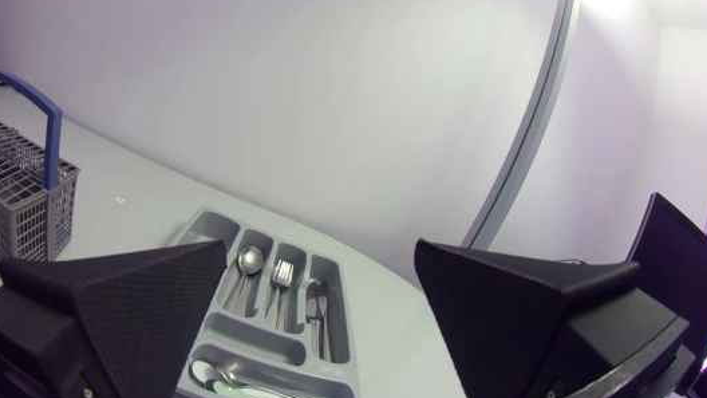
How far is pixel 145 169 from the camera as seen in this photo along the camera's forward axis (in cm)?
61.9

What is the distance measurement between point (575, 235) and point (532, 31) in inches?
35.12

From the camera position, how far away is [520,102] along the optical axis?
0.878m

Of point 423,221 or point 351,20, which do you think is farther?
point 423,221

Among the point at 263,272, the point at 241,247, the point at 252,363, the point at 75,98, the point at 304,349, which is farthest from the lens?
the point at 75,98

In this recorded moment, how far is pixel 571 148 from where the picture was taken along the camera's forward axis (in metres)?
0.967

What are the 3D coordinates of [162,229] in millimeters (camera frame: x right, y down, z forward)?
(-338, 63, 468)

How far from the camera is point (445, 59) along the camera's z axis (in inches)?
30.62

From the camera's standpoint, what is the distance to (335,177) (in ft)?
2.719

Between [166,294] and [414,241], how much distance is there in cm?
93.3

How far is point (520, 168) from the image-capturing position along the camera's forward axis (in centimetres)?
65.7

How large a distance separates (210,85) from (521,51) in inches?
37.93

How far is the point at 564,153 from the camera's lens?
3.161ft

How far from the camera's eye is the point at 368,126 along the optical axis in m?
0.800

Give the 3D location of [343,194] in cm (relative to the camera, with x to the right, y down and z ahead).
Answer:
(-2.8, -1.1, 85.1)

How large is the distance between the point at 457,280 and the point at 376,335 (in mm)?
483

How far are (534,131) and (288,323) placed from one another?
66.8 centimetres

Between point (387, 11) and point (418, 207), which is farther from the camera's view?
point (418, 207)

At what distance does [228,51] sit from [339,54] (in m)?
0.286

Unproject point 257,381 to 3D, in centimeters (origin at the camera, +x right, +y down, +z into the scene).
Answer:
(-10.3, 21.4, 29.4)

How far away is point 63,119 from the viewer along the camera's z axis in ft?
1.833

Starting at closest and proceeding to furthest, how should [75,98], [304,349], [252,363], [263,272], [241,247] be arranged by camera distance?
[252,363]
[304,349]
[263,272]
[241,247]
[75,98]

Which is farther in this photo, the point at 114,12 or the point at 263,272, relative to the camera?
the point at 114,12
